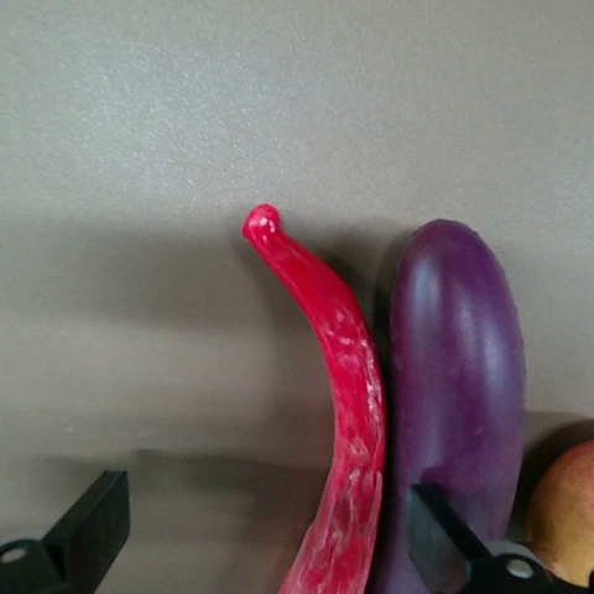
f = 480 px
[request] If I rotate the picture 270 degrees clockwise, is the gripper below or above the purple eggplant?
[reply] below
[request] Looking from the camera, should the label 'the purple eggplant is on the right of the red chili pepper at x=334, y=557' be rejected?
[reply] no
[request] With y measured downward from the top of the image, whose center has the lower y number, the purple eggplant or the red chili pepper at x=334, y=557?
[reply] the purple eggplant
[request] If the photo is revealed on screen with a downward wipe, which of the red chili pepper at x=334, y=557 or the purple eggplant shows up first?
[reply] the purple eggplant
